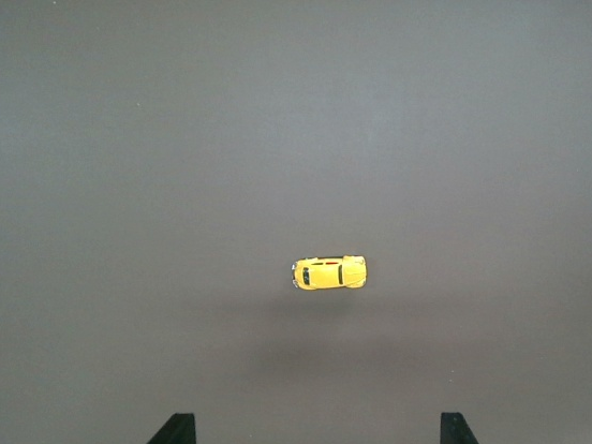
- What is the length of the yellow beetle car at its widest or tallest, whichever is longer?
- Around 10.8 centimetres
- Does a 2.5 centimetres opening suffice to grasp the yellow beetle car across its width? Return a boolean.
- False
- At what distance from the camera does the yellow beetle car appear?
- Around 60.1 centimetres
